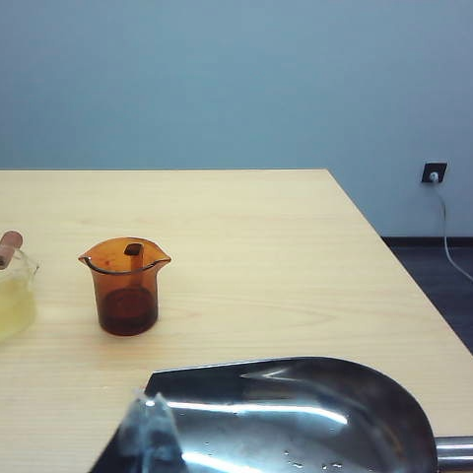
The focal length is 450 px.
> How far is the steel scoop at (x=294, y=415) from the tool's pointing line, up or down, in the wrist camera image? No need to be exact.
Moving 135 millimeters down aligns it.
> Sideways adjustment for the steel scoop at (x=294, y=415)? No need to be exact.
Roughly 64 millimeters to the right for the steel scoop at (x=294, y=415).
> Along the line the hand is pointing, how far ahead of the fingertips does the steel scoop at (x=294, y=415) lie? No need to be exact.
Looks like 100 millimeters.
